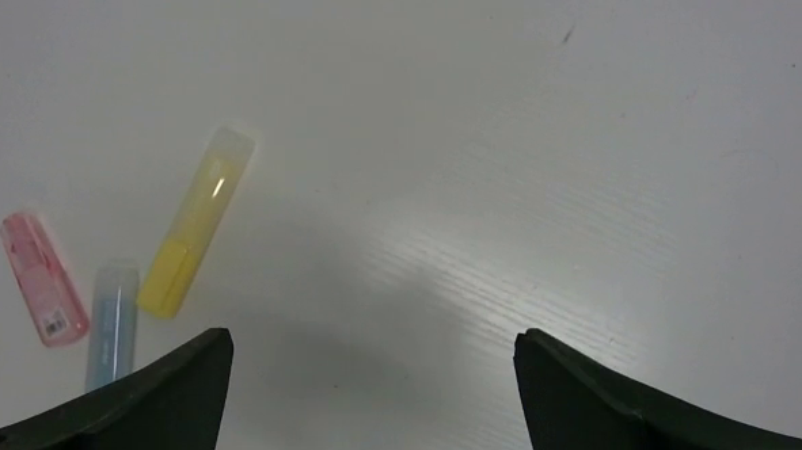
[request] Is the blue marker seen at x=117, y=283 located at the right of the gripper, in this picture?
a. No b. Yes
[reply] a.
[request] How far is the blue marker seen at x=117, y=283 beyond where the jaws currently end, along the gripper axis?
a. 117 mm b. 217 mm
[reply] a.
